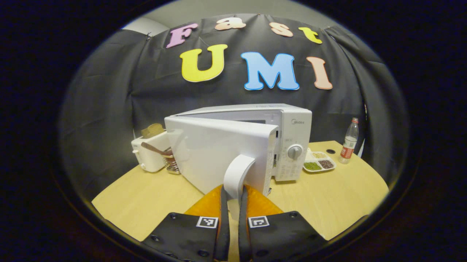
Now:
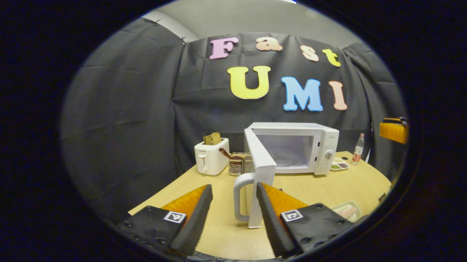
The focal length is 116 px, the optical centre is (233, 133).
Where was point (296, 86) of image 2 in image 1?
[260, 62]
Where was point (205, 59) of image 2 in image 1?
[162, 49]
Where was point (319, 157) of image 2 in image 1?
[279, 155]
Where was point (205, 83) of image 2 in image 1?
[158, 73]
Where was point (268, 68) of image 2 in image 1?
[225, 46]
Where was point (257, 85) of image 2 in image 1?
[210, 65]
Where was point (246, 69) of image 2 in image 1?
[199, 50]
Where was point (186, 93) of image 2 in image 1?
[142, 85]
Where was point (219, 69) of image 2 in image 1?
[174, 56]
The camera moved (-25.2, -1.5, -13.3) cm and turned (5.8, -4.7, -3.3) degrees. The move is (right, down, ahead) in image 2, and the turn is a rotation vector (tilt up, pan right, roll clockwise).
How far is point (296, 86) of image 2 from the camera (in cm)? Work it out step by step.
In image 1: (260, 62)
Lens distortion: too large to triangulate
Depth by eye: about 75.8 cm
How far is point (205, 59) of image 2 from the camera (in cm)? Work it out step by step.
In image 1: (162, 49)
Lens distortion: too large to triangulate
Depth by eye: about 84.7 cm
